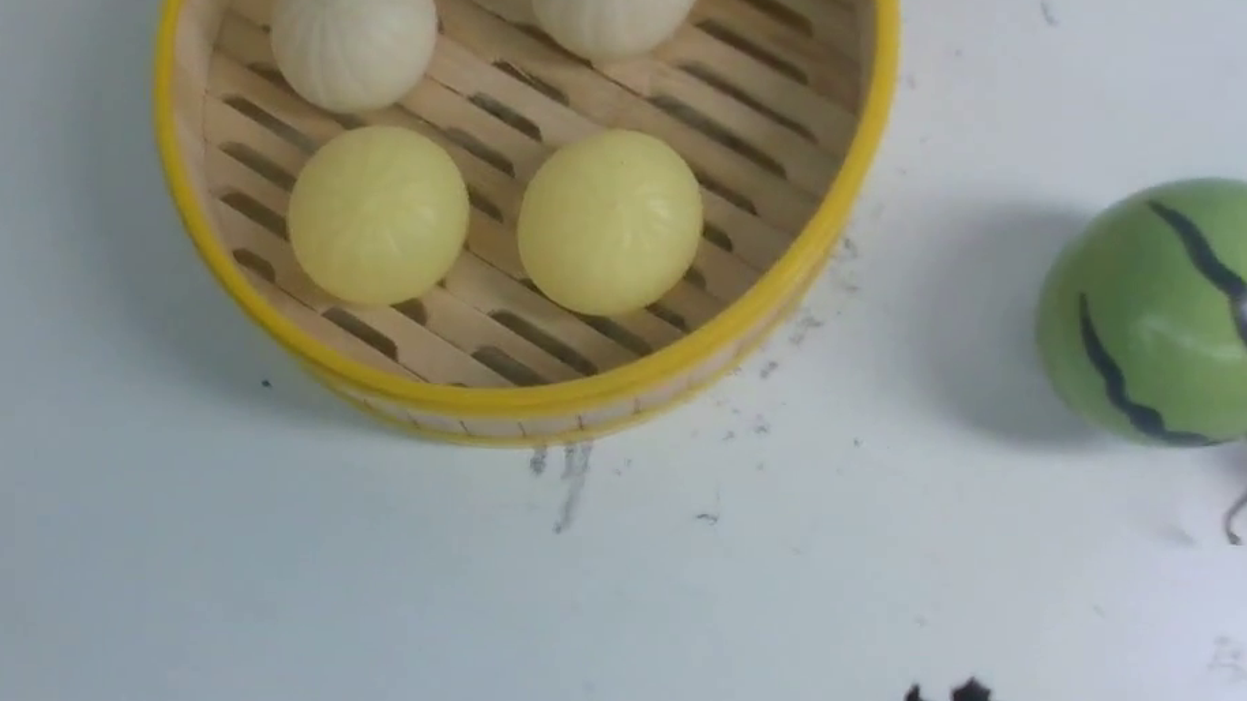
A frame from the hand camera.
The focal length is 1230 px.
Q1. How far away does the outer yellow bun @ (613,192) sit from the point where this was shot? In centimetres, please. Number only.
A1. 37.0

Q2. Planning a pinch grasp on the outer yellow bun @ (613,192): how wide is it? In centimetres, please. Number only.
A2. 5.6

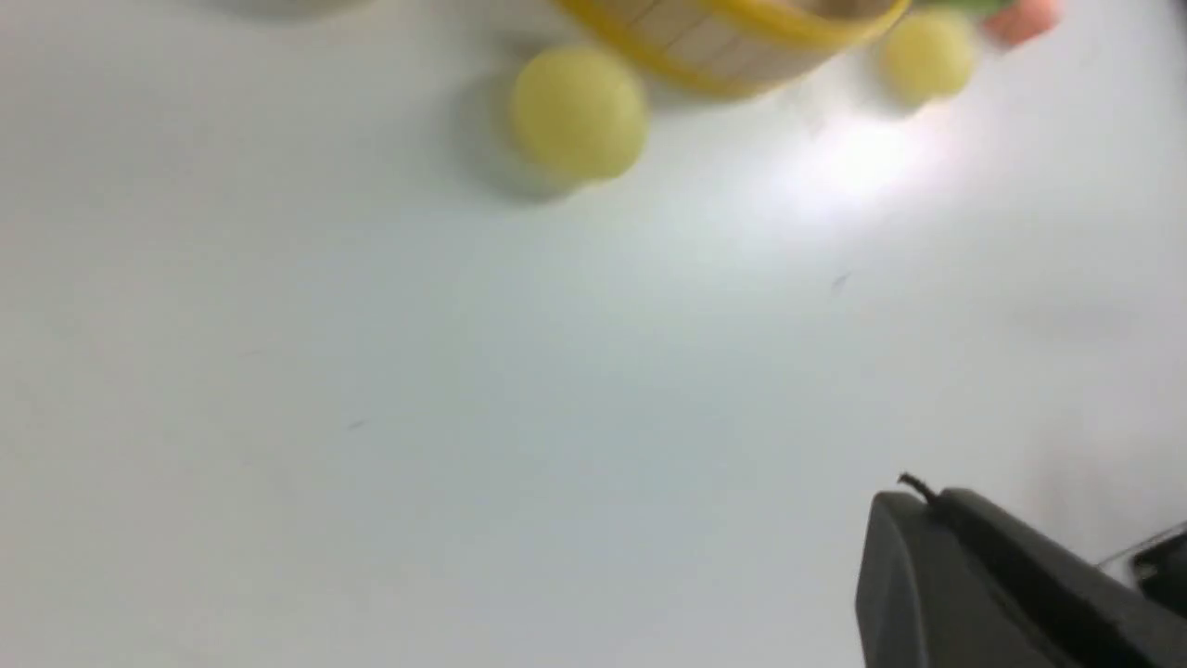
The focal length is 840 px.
Q3. How far away does the outer yellow bun @ (579,98) sit from the point where this was shot? In centimetres, please. Number only.
A3. 31.0

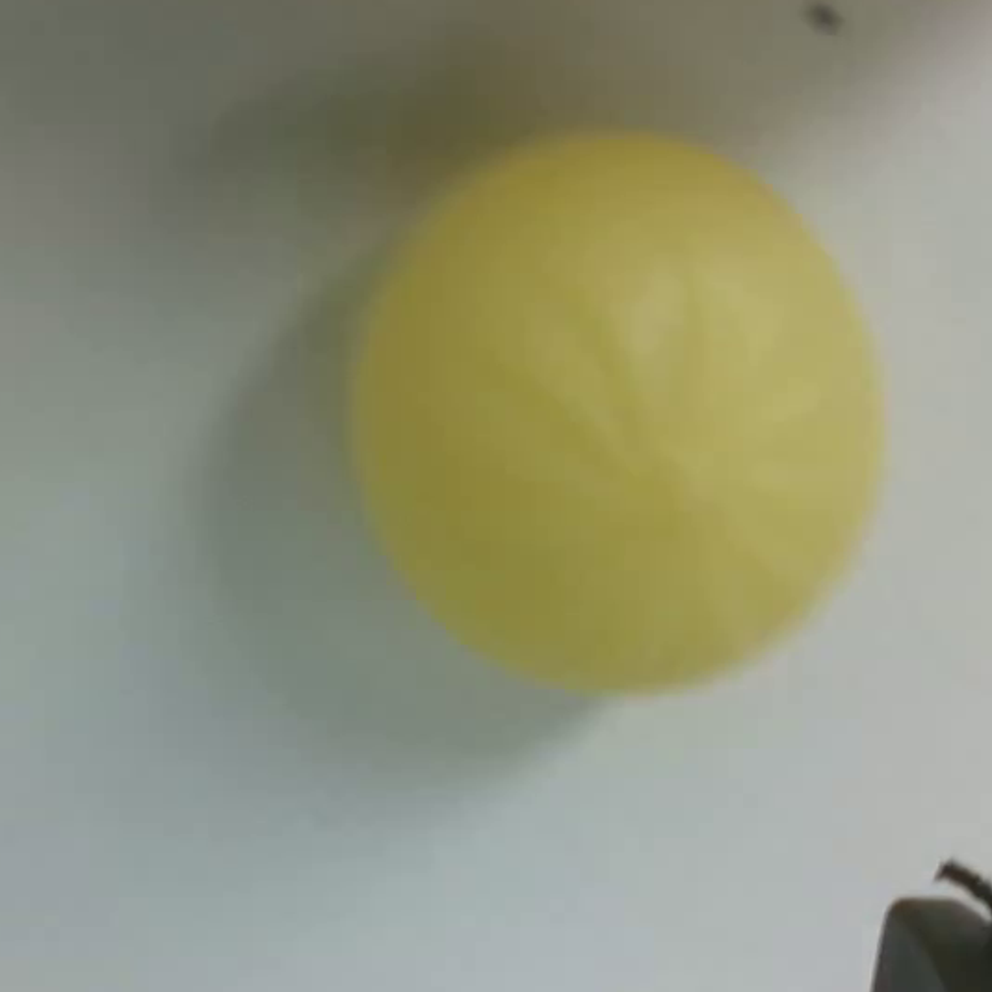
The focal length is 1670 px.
Q4. How far away does the outer yellow bun @ (612,378) sit from the point where this was shot? In centimetres, please. Number only.
A4. 15.4

